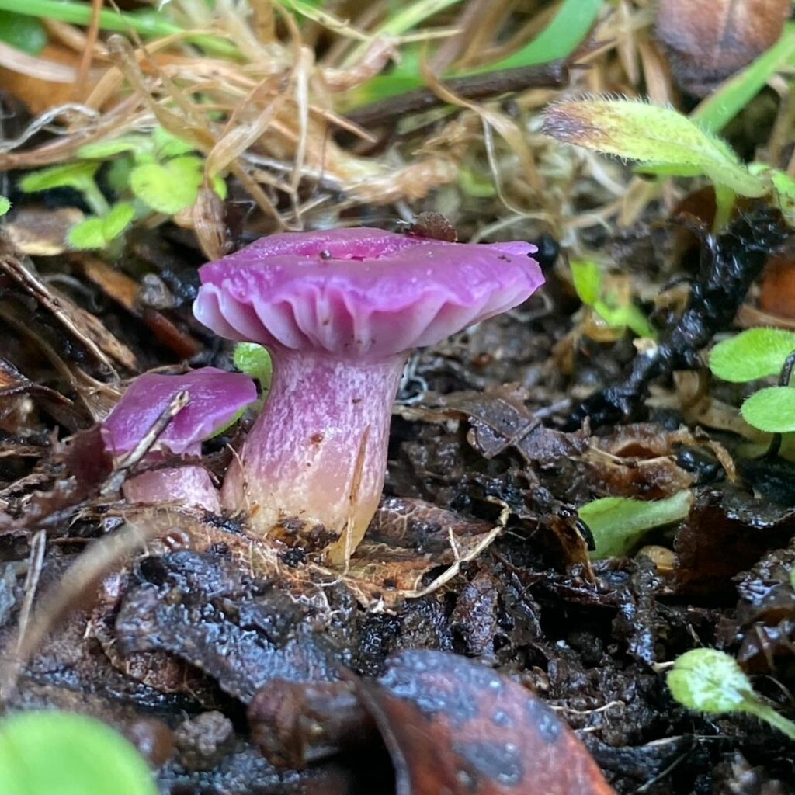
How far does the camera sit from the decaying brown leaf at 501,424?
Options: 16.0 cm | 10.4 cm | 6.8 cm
10.4 cm
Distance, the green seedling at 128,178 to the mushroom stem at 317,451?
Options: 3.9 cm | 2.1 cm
3.9 cm
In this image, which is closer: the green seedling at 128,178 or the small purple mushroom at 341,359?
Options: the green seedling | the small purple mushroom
the small purple mushroom
